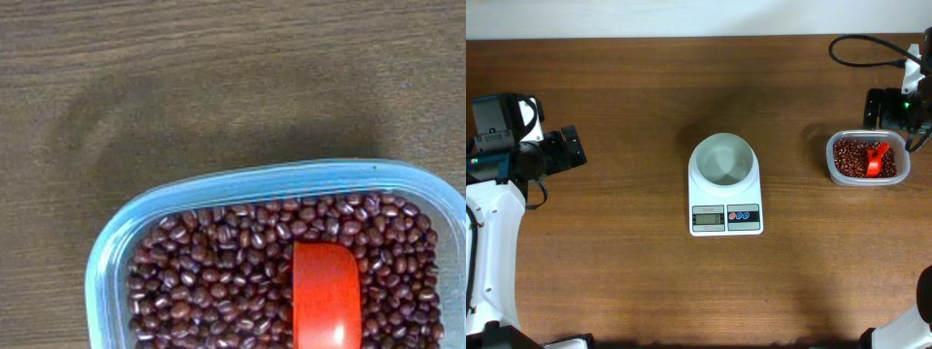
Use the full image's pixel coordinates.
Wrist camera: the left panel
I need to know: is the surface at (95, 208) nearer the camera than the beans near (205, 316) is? No.
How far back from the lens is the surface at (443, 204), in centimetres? The surface at (443, 204) sits about 20.2cm away.
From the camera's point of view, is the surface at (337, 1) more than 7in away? Yes.
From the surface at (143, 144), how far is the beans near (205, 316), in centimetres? approx 10.5cm
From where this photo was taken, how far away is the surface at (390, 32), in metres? The depth is 0.275m.
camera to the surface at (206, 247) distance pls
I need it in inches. The camera is 8.9in from the surface at (206, 247).
